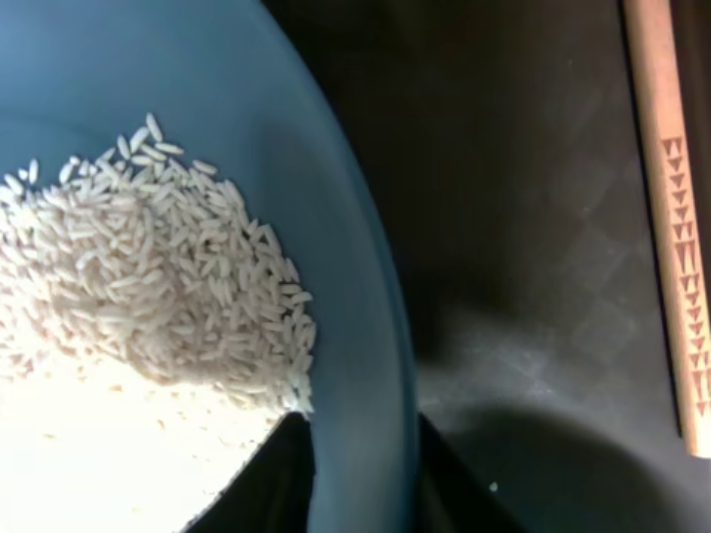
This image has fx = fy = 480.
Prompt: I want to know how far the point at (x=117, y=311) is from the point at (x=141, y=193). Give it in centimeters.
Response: 2.6 centimeters.

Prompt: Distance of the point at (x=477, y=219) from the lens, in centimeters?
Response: 11.1 centimeters.

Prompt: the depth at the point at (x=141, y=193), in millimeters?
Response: 103 millimeters.

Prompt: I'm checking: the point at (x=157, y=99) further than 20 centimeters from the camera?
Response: No.

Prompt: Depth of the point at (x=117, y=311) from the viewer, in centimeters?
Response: 10.2 centimeters.

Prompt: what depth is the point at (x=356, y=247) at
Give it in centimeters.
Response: 8.9 centimeters.

